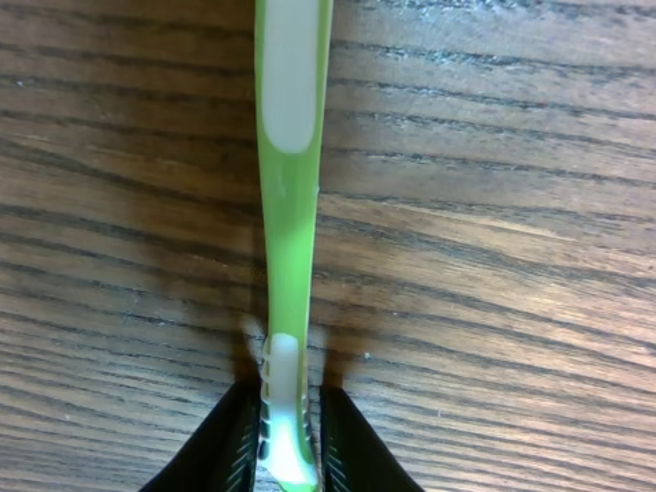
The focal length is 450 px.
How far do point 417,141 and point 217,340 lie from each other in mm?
53

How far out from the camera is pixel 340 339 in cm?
8.9

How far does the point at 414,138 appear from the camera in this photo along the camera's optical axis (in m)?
0.074

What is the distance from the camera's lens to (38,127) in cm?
6.7

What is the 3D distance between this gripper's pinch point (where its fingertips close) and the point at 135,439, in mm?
35

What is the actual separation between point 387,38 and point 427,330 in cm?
5.4

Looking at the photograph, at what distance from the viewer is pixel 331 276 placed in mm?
83

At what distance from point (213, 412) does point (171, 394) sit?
21mm

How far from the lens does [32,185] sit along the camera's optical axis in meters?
0.070

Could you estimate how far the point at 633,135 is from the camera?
7.8 centimetres

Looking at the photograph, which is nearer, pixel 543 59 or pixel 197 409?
pixel 543 59

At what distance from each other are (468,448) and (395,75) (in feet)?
0.278

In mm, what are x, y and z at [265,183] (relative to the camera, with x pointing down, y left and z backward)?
(-10, 10, -72)

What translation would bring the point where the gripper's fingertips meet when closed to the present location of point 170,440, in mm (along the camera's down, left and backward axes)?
(10, 26, -2)

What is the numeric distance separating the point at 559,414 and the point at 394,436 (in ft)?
0.122

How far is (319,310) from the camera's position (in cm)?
8.6

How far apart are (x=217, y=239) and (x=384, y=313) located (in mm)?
35

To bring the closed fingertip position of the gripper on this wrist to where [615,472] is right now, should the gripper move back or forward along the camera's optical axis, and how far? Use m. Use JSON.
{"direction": "forward", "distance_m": 0.019}

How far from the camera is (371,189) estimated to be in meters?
0.077

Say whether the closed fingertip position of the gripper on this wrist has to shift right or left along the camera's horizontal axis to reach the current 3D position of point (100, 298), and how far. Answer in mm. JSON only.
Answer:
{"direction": "left", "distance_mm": 33}

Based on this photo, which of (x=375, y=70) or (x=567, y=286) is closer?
(x=375, y=70)

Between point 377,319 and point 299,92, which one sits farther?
point 377,319

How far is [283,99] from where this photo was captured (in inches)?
2.61

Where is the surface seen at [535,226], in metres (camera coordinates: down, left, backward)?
(-0.004, -0.037, -0.083)

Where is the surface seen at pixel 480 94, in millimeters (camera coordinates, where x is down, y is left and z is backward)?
(-24, -24, -72)
